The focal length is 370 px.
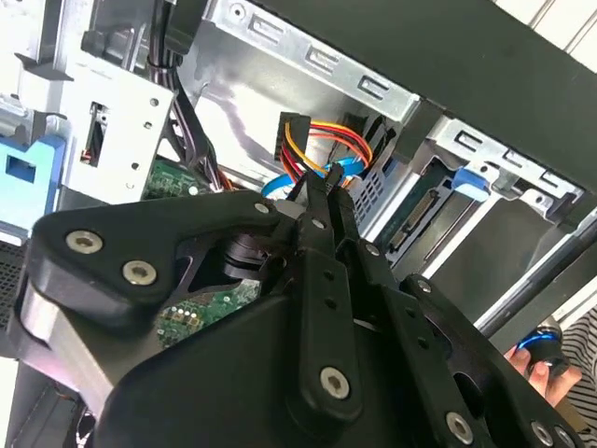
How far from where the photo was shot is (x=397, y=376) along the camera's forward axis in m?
0.079

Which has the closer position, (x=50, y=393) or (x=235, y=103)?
(x=235, y=103)

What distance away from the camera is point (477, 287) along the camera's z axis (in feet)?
0.771

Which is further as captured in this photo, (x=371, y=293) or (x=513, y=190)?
(x=513, y=190)

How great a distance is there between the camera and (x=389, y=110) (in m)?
0.144

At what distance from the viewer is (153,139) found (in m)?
0.153

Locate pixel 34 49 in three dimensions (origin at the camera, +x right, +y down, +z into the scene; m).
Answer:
(-0.096, -0.064, 0.135)

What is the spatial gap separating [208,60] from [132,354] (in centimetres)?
21.1

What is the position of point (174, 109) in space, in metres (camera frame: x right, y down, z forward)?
(-0.060, -0.055, 0.181)

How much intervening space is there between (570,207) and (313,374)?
0.169 m

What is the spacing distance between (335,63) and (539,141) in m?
0.088

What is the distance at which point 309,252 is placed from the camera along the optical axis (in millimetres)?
97

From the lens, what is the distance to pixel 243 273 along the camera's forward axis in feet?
0.359

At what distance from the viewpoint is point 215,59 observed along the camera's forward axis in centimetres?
28.6

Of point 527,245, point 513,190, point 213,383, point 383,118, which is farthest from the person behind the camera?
point 383,118

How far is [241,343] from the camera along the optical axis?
71 millimetres

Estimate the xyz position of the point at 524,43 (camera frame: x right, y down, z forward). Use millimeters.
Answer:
(79, -62, 127)

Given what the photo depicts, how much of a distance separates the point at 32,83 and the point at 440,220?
0.614ft

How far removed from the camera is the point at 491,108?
0.457 ft

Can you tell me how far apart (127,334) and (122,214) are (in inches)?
1.07

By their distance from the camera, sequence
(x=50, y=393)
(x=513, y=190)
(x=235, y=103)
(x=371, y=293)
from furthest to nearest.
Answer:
(x=50, y=393) → (x=235, y=103) → (x=513, y=190) → (x=371, y=293)

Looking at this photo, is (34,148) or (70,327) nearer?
(70,327)
